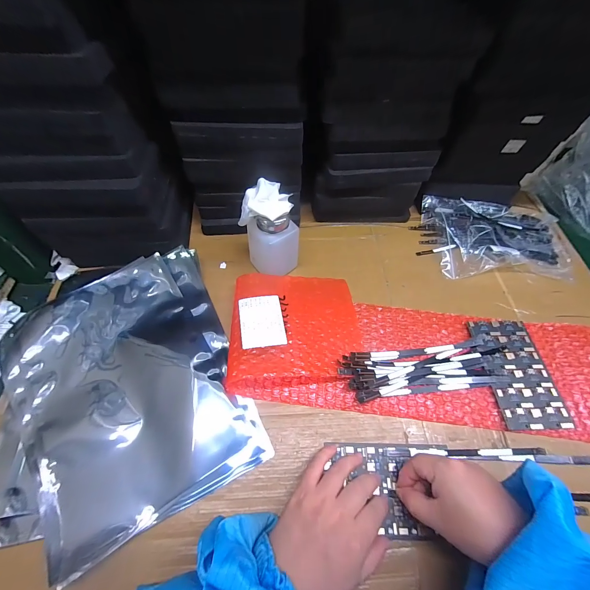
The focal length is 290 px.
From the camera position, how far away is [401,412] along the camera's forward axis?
326 millimetres

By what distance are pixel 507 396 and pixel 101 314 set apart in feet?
1.649

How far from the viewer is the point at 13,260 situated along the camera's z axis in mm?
364

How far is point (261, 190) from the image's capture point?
345mm

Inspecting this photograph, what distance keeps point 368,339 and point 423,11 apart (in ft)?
1.118

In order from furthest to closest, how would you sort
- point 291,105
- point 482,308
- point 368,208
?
1. point 368,208
2. point 482,308
3. point 291,105

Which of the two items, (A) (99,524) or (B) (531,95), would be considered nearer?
(A) (99,524)

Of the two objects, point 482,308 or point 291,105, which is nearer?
point 291,105

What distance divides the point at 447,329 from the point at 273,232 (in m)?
0.262

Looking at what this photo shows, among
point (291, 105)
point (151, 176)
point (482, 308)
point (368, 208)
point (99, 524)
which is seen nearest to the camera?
point (99, 524)

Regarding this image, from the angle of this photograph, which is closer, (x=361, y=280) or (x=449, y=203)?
(x=361, y=280)

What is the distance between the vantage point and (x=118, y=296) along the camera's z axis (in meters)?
0.376

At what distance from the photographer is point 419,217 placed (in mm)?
484

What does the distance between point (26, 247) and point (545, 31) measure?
64.0 cm

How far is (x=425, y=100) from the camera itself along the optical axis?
0.329m

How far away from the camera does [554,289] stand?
43.7cm

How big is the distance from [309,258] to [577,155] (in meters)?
0.454

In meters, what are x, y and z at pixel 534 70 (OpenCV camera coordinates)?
(0.275, -0.258, 0.330)

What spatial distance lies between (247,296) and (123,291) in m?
0.167

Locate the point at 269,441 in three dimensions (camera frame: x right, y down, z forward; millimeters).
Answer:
(-27, 156, 306)

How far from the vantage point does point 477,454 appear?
30.4 centimetres

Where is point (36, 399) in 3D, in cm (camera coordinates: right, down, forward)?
(-27.8, 11.2, 30.9)

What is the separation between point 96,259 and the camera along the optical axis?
15.58 inches
